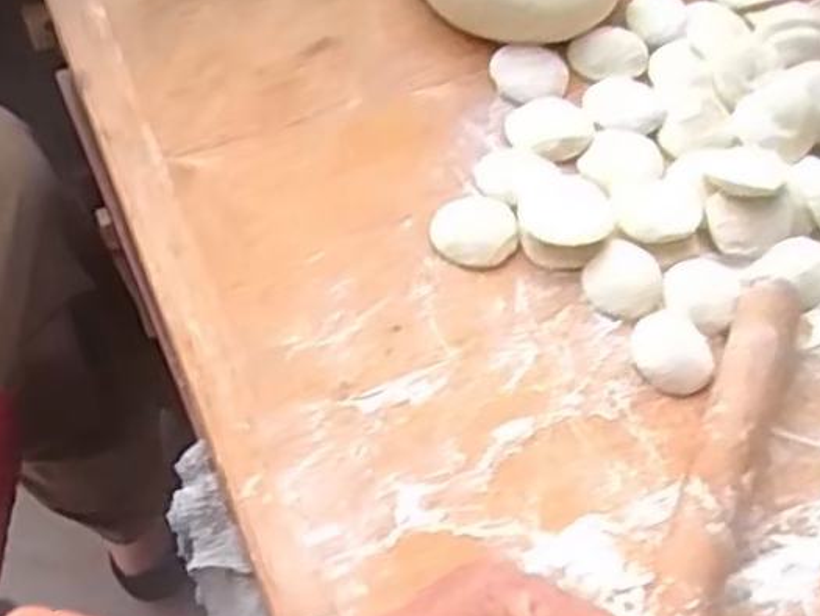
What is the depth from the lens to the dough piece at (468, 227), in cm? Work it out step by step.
Opposite edges: (428, 232), (519, 232)
Actual size parallel to the image plane: about 4.3 cm
Size in pixels = 519 - 428 = 91 px
Focal length: about 1020 px
Depth = focal length * actual size / size in pixels = 1020 * 4.3 / 91 = 48.2 cm
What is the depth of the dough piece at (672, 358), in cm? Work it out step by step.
Opposite edges: (668, 310), (668, 396)
Actual size parallel to the image plane: about 3.8 cm
Size in pixels = 396 - 310 = 86 px
Depth = focal length * actual size / size in pixels = 1020 * 3.8 / 86 = 45.1 cm
